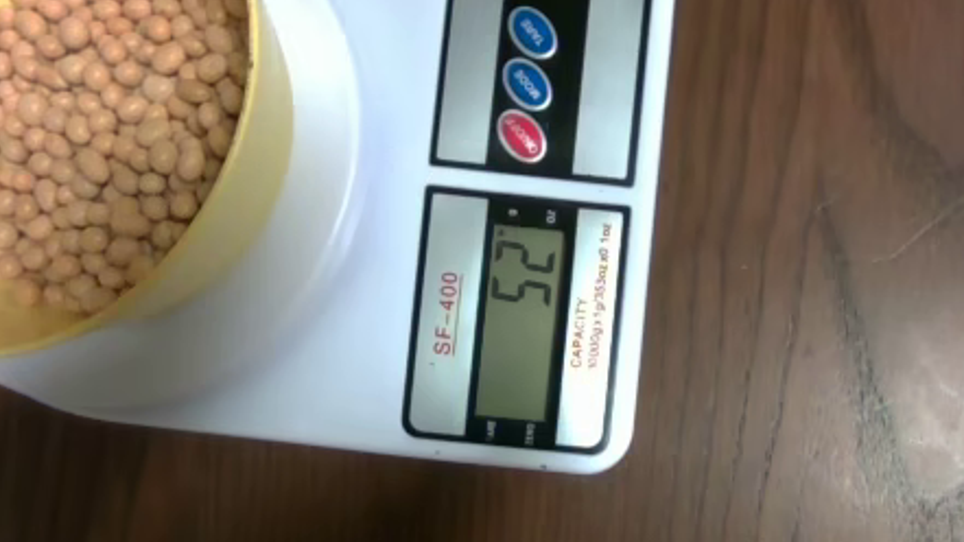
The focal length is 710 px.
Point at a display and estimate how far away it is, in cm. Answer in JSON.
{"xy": [527, 248], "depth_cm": 19.6}
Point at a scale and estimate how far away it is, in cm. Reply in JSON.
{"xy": [416, 328], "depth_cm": 19.5}
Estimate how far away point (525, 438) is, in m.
0.19
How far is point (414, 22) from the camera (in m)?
0.20
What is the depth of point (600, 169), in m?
0.20
